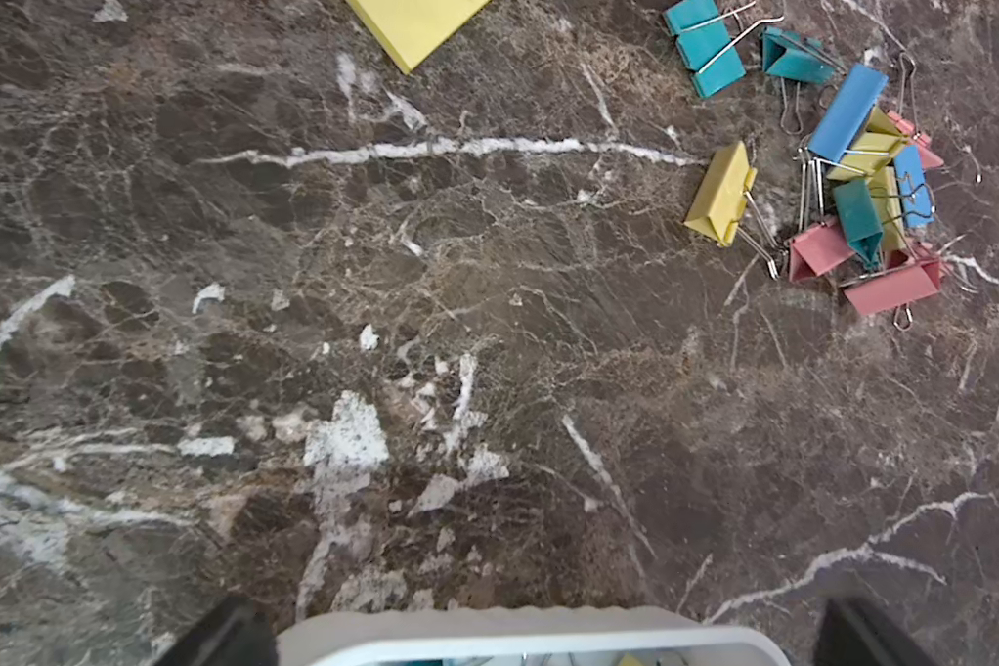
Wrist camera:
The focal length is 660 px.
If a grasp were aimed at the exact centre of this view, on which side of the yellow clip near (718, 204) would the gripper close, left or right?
Left
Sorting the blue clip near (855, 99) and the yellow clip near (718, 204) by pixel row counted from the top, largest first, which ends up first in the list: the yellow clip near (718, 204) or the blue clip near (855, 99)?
The yellow clip
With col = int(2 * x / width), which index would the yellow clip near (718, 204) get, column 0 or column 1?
Column 1
